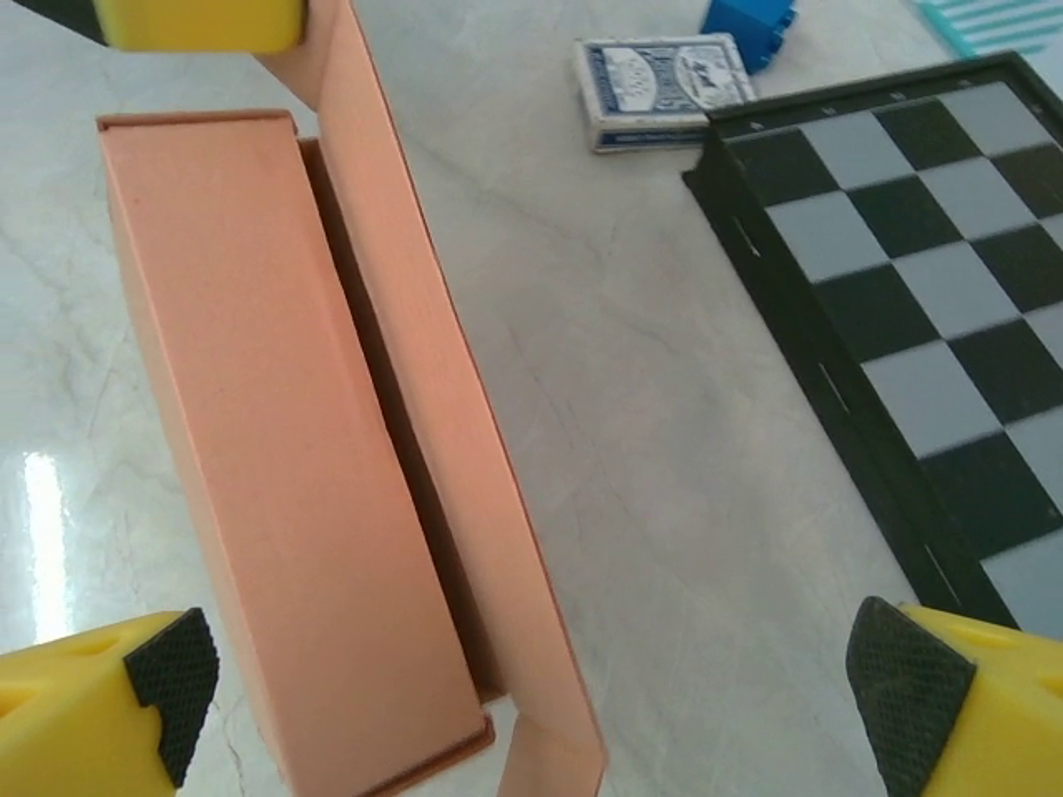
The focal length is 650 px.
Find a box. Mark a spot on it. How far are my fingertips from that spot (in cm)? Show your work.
Where the fingertips would meet: pixel (534, 646), depth ~ 9.3 cm
Box: pixel (648, 90), depth ~ 33.4 cm
Ahead = object depth - fingertip depth = 33.4 - 9.3 = 24.1 cm
Right of the fingertips ~ 6.3 cm
Down from the fingertips ~ -19.5 cm
Distance = sqrt(ahead**2 + right**2 + down**2) = sqrt(24.1**2 + 6.3**2 + (-19.5)**2) = 31.6 cm
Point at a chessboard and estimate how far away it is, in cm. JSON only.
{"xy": [884, 211], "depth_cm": 28.3}
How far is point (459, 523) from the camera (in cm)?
14.3
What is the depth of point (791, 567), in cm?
25.5
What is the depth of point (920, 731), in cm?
7.8
